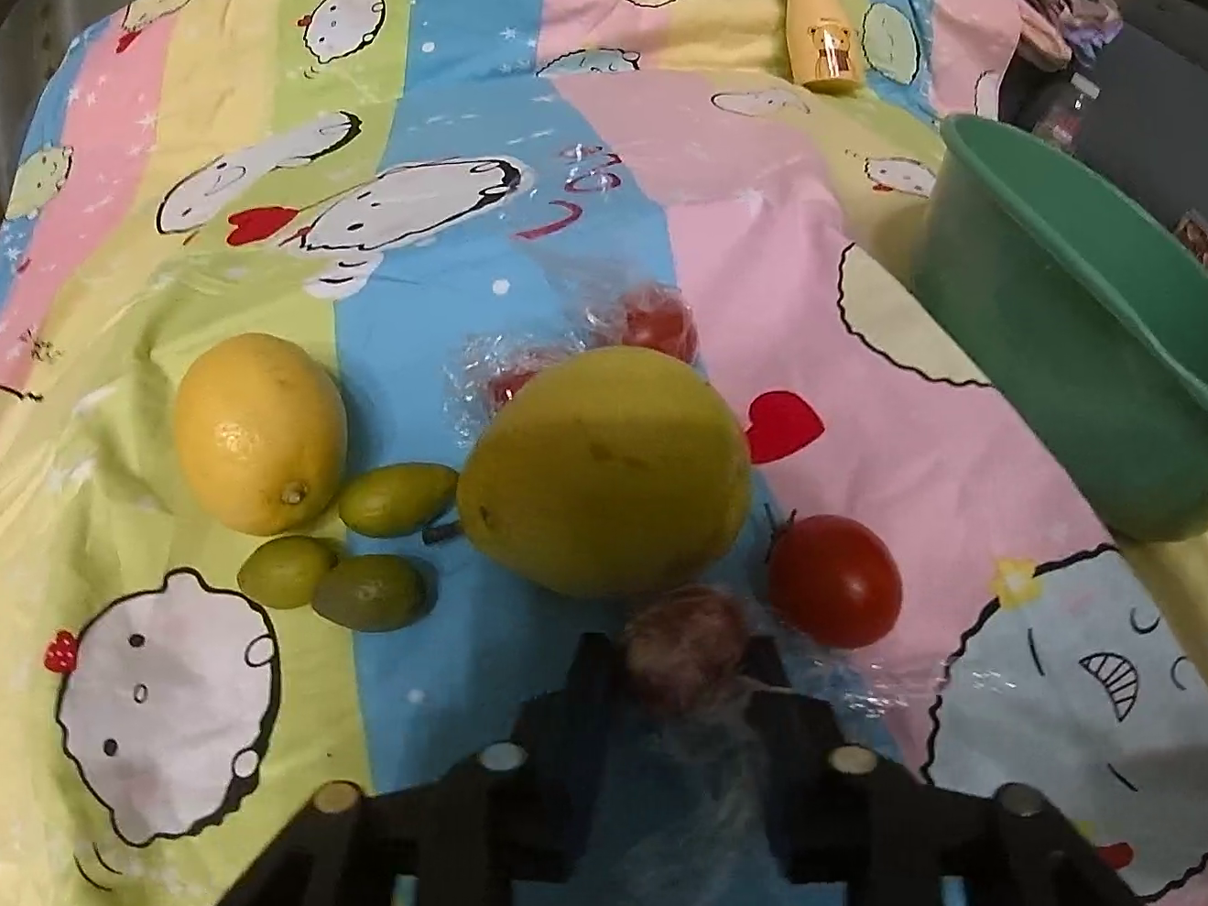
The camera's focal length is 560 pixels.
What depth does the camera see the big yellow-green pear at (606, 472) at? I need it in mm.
approx. 94 mm
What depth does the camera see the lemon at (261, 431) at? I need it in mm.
approx. 107 mm
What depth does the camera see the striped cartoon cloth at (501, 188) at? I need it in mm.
approx. 204 mm
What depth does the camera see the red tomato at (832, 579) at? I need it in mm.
approx. 117 mm
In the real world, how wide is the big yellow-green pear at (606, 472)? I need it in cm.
approx. 5 cm
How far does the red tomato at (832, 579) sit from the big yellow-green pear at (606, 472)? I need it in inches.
approx. 2 in
